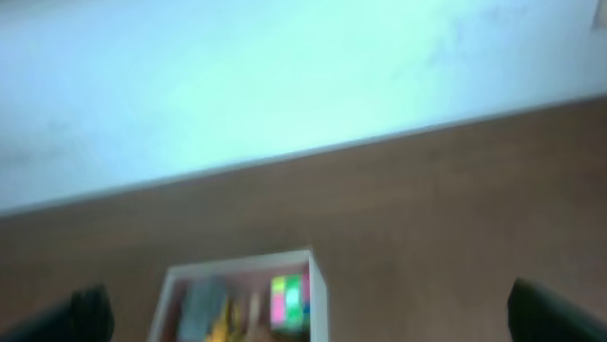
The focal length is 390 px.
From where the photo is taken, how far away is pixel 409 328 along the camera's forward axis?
0.469 m

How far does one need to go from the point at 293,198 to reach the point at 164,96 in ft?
0.902

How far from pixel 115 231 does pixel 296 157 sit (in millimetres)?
356

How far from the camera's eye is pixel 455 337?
449mm

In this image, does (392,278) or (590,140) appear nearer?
(392,278)

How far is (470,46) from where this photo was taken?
1.924ft

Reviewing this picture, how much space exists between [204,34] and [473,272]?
1.616 ft

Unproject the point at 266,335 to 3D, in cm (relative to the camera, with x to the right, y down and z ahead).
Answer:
(-4.2, 18.5, 44.5)

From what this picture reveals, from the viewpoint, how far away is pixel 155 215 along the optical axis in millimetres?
714

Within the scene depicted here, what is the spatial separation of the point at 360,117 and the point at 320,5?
0.213m

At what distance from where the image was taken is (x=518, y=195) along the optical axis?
1.808 feet

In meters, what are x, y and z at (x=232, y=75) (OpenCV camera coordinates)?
(-0.113, -0.152, 0.620)

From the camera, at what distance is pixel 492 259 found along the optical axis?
1.642 ft

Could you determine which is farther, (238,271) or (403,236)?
(403,236)

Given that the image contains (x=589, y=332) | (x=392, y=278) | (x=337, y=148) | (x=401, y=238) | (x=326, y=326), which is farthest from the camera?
(x=337, y=148)

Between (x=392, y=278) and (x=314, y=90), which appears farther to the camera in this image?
(x=314, y=90)

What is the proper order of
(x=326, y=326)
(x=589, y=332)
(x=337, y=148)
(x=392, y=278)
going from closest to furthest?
(x=589, y=332), (x=326, y=326), (x=392, y=278), (x=337, y=148)

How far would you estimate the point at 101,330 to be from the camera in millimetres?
91

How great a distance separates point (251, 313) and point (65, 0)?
500 millimetres

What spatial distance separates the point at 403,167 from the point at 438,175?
5.7 cm

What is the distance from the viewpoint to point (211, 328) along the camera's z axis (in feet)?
1.554

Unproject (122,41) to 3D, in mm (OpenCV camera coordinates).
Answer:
(-271, -194, 577)

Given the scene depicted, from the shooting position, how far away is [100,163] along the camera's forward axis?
0.756 meters
